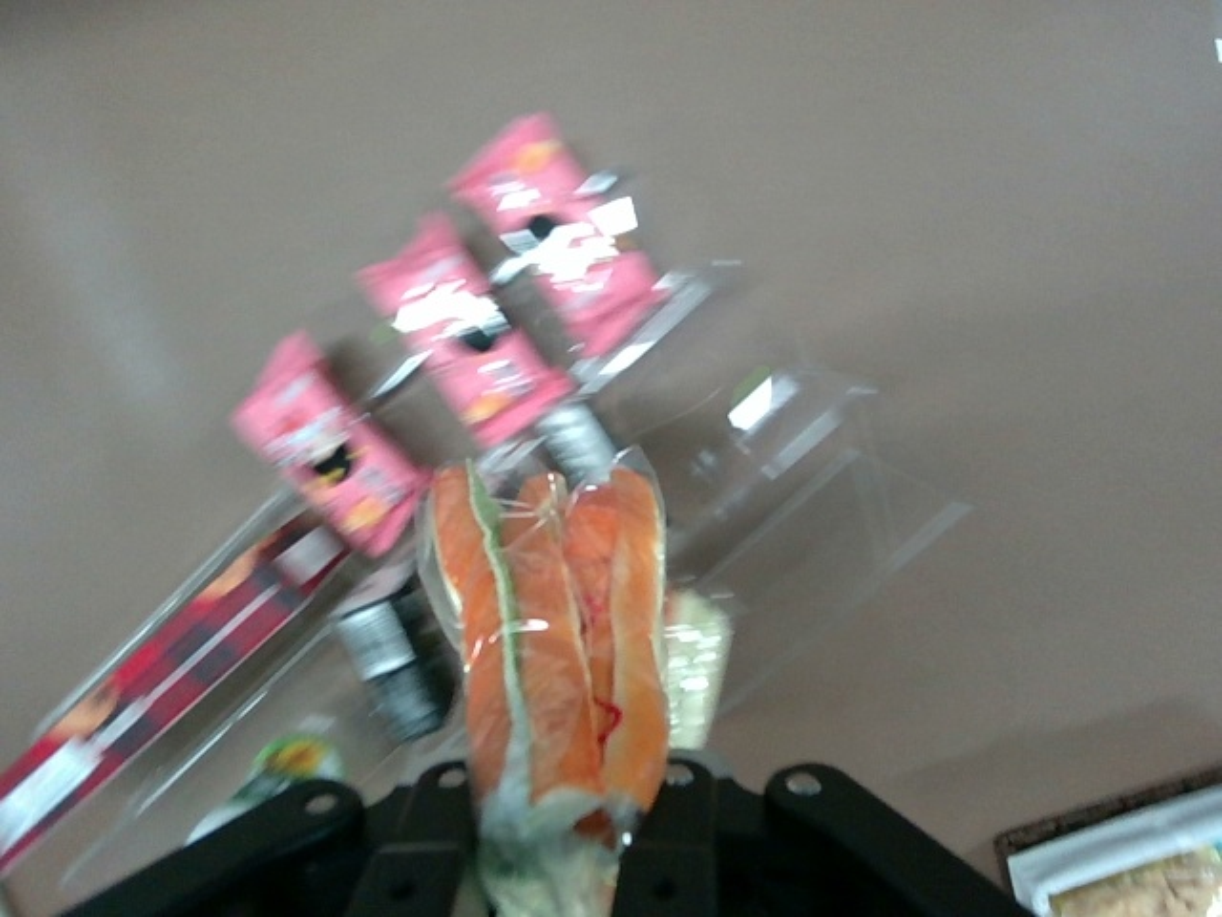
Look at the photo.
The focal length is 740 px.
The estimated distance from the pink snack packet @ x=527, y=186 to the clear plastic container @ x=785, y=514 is 26 cm.
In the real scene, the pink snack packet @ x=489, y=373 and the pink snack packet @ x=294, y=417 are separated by 11 cm, point to point.
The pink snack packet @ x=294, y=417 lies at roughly 41 cm from the camera.
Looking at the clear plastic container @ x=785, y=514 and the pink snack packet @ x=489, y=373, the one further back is the clear plastic container.
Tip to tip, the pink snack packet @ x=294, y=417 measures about 12 cm.
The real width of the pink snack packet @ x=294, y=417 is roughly 6 cm.
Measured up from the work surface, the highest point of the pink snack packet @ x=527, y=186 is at 7 cm.
